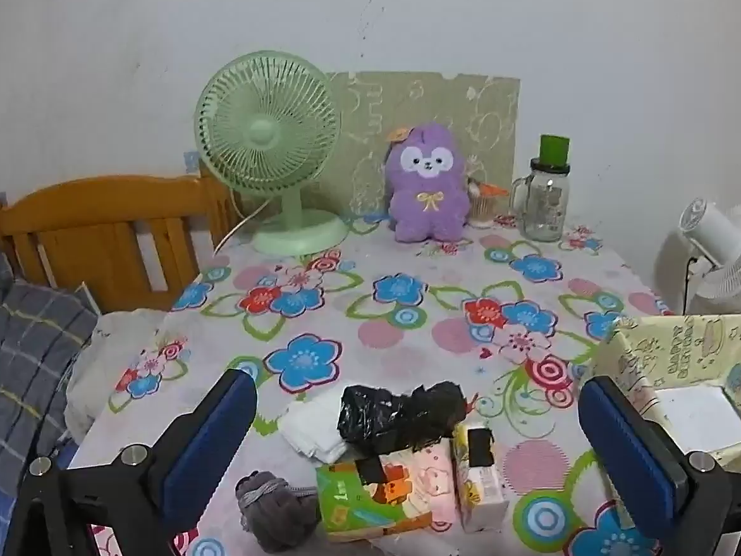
### If the arm swaps the places of the green fan and the purple plush toy, which way does the green fan travel in the image, left or right? Answer in JSON.
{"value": "right"}

### Would moving the green fan leftward in the camera view bring it horizontally closer to the purple plush toy? Answer in JSON.
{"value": "no"}

